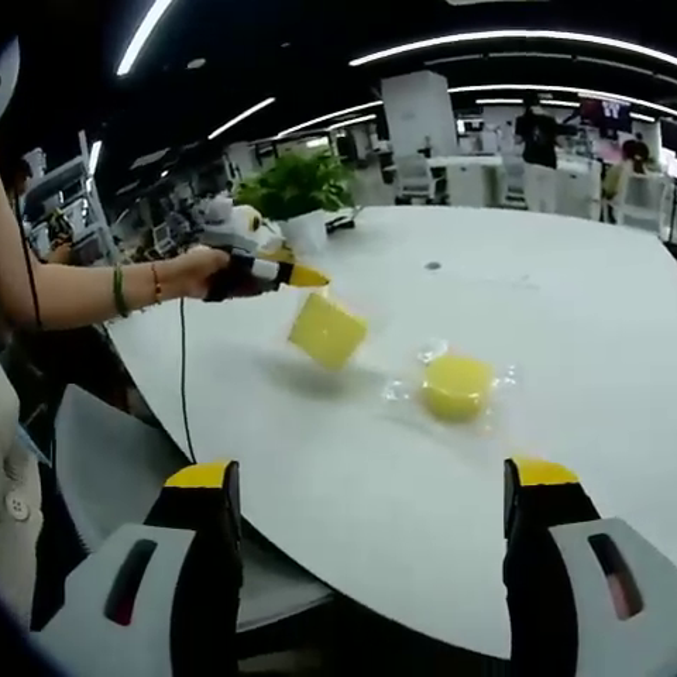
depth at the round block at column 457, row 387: 0.31m
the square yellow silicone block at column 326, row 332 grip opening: 0.09m
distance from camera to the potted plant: 0.75m
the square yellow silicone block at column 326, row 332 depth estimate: 0.39m
